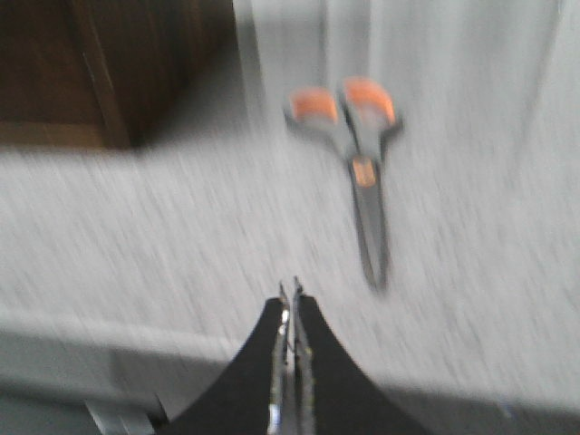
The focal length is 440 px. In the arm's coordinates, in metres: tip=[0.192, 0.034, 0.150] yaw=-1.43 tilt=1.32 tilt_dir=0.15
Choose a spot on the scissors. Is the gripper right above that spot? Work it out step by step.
Scissors: pixel (357, 129)
Where the gripper would land: (306, 428)
Error right in the picture ≈ 0.043 m
Error up in the picture ≈ 0.187 m
Picture right, in the arm's axes = (cos(yaw), sin(yaw)) = (cos(-1.43), sin(-1.43)) = (0.140, -0.990)
Picture up, in the arm's axes = (-sin(yaw), cos(yaw)) = (0.990, 0.140)
Move = error right × picture right + error up × picture up = 0.043 × (0.140, -0.990) + 0.187 × (0.990, 0.140) = (0.191, -0.016) m
Goal = tip + move = (0.192, 0.034) + (0.191, -0.016) = (0.383, 0.018) m
Length of the move = √(0.191² + (-0.016)²) = 0.192 m
Lined up (within 0.02 m)? 0.192 ≥ 0.02, so no
